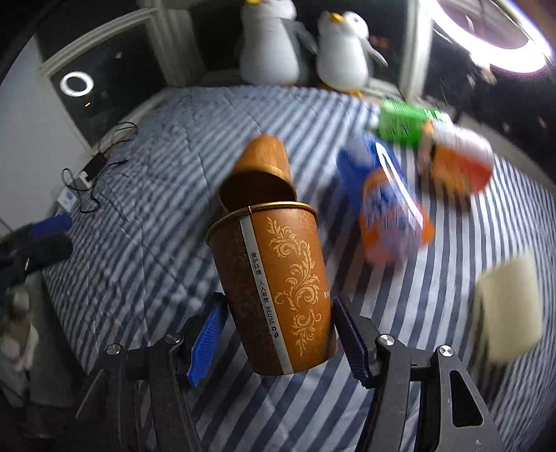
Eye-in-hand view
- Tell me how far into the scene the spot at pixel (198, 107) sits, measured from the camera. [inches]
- It's roughly 16.1in from the lens.
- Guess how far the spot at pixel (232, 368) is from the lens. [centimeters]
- That's 15.9cm.
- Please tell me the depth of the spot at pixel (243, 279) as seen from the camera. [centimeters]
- Approximately 10.0cm.
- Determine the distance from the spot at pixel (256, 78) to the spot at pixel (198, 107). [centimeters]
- Somewhere around 15.3cm.
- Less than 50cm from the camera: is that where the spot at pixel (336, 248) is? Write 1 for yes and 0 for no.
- 1
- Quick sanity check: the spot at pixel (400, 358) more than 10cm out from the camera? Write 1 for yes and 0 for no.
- 0
